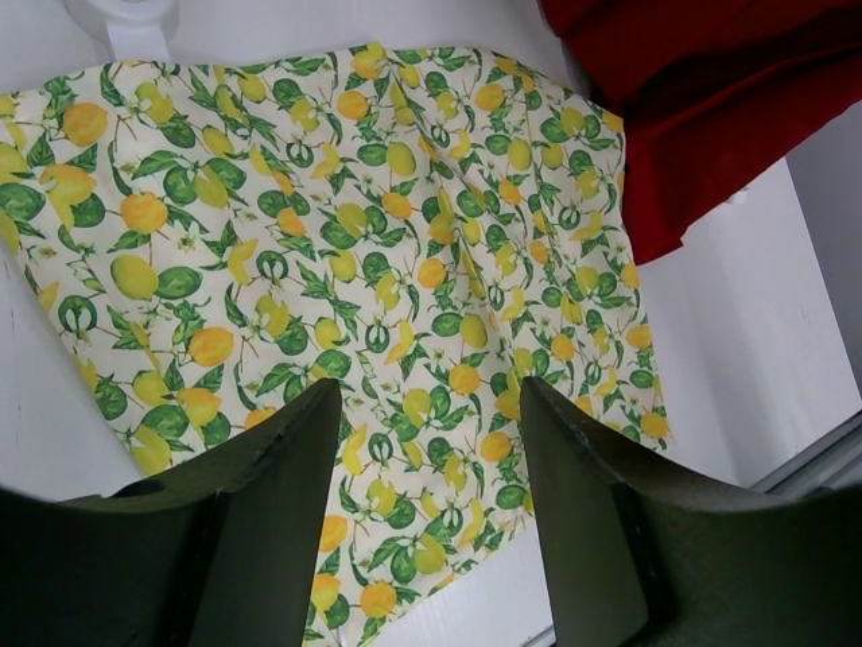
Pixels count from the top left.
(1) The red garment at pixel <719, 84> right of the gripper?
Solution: yep
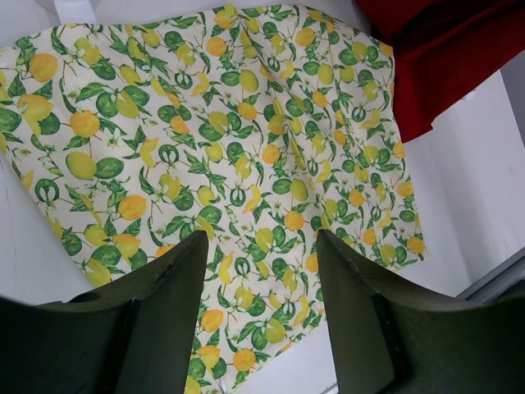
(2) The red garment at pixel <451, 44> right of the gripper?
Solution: yep
